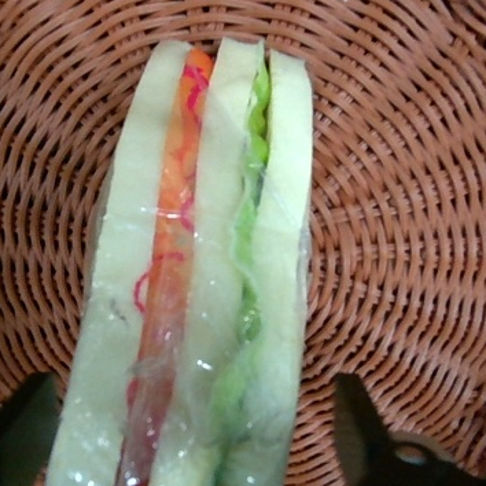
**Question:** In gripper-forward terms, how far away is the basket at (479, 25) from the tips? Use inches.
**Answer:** around 0.9 in

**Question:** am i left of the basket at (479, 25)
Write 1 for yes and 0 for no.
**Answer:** 1

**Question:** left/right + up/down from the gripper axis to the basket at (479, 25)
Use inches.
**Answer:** 3.5 in right, 4.4 in up

